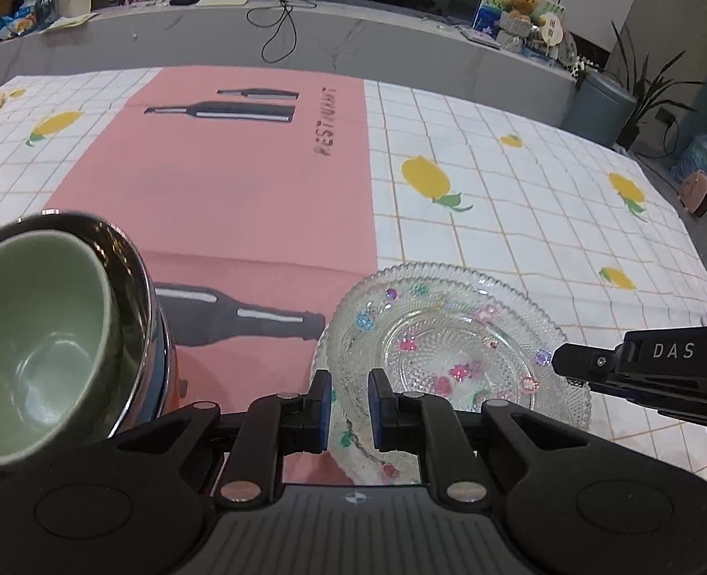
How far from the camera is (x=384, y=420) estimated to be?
0.326 feet

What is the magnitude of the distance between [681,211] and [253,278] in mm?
2136

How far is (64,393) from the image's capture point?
12.8 centimetres

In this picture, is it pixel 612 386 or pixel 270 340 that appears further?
pixel 270 340

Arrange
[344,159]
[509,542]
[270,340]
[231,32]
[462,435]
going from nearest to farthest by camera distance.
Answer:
[509,542]
[462,435]
[270,340]
[344,159]
[231,32]

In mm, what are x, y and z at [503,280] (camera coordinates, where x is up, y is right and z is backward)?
(6, 115, -279)

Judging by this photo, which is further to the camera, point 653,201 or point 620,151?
point 620,151

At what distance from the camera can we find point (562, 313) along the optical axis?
27.1 centimetres

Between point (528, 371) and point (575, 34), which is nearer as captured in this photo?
point (528, 371)

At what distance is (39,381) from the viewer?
5.01 inches

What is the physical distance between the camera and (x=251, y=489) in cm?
6.0

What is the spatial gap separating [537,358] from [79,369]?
23.6cm

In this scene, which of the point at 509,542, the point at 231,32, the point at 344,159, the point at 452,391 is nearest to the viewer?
the point at 509,542

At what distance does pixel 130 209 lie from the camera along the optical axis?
260mm

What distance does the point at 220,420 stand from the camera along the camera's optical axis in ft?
0.294

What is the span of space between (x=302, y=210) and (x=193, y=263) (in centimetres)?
9.3

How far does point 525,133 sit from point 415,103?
0.537ft

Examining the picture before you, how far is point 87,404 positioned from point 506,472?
0.112 metres

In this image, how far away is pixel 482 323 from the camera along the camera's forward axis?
0.704 ft

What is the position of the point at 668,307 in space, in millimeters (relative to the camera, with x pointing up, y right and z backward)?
(-21, 332, -307)

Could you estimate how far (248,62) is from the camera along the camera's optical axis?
48.21 inches

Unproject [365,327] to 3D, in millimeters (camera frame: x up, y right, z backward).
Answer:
(-21, 6, -199)

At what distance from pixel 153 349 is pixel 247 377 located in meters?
0.095
